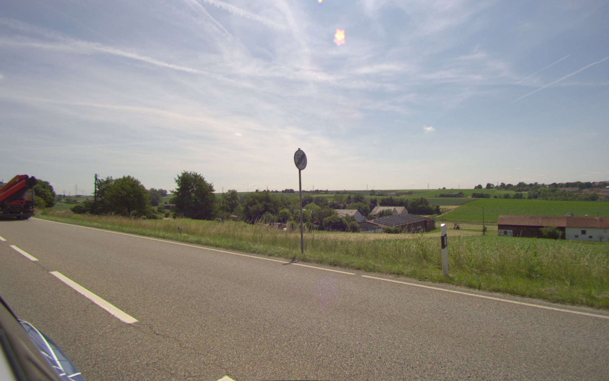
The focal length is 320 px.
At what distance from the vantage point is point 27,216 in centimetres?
2320

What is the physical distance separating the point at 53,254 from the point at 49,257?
63cm

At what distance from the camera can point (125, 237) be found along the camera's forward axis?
45.2 ft

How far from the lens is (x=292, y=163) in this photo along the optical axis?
8.92 m

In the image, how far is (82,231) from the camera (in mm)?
16801

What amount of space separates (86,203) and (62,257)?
73683 millimetres

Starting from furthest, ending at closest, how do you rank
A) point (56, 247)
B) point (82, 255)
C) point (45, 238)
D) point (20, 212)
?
point (20, 212) > point (45, 238) > point (56, 247) > point (82, 255)

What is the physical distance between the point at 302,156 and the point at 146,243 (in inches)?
260

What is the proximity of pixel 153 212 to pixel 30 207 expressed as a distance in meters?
53.4

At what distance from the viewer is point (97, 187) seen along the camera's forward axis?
69.7 meters

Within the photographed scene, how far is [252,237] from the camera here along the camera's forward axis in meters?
13.1

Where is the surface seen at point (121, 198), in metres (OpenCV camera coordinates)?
(-33.04, 1.69, 58.79)

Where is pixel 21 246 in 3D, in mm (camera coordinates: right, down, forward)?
(-8993, 1804, 10229)

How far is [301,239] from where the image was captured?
1178 cm

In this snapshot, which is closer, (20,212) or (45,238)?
(45,238)

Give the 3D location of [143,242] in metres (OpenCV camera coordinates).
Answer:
(-5.91, 1.94, 11.98)

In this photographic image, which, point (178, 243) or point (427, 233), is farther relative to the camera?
point (178, 243)

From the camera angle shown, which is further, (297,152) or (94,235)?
(94,235)

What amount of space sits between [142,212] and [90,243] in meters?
58.8

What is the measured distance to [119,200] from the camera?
5818 centimetres

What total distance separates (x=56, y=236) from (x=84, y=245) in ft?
14.7

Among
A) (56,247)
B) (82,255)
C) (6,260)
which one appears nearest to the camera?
(6,260)

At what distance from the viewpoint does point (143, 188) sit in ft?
205
